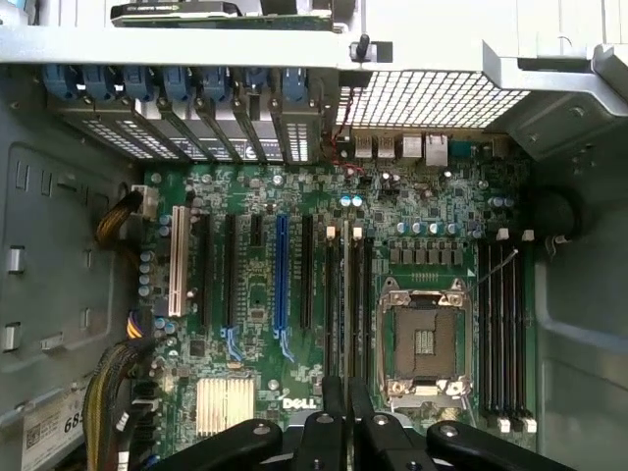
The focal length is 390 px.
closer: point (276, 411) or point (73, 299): point (73, 299)
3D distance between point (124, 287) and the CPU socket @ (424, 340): 9 inches
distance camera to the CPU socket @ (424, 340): 12 inches
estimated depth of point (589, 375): 10 inches
